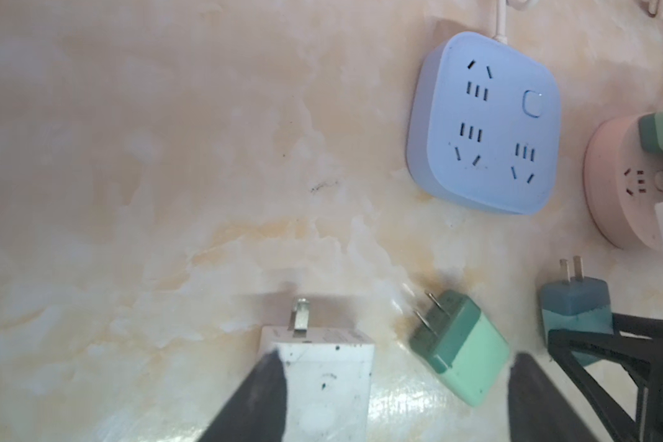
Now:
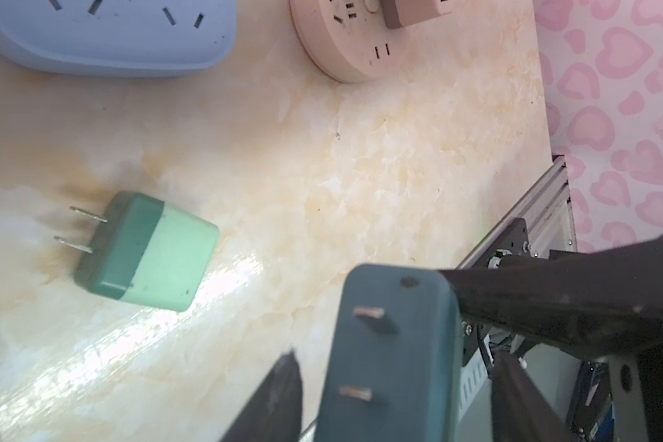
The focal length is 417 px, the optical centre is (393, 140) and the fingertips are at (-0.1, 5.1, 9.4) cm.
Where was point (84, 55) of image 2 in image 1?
[464, 191]
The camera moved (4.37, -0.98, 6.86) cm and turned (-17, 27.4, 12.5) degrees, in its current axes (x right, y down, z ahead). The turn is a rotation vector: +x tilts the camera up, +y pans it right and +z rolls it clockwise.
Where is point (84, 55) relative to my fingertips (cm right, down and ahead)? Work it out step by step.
Match in image 1: (464, 191)
Lens distortion: small
Corrected for the turn = (464, 191) rotated by (17, -27.4, -12.5) degrees = (255, 70)
Disparity in x = 255 - 84 = 171 px
Pixels from centre = 255 - 393 = -138 px
Depth = (focal length · move right - pixels from centre · move ahead) / disparity = (417 · 4.37 - (-138) · 6.86) / 171 = (1822.29 - (-946.68)) / 171 = 2768.97 / 171 = 16.2 cm
Right of the camera ≈ -12.0 cm
Down from the camera ≈ -3.1 cm
Offset = (right, down, depth) - fingertips = (-12.0, -3.1, 16.2) - (-0.1, 5.1, 9.4) = (-11.9, -8.2, 6.8) cm
Between the fingers? no
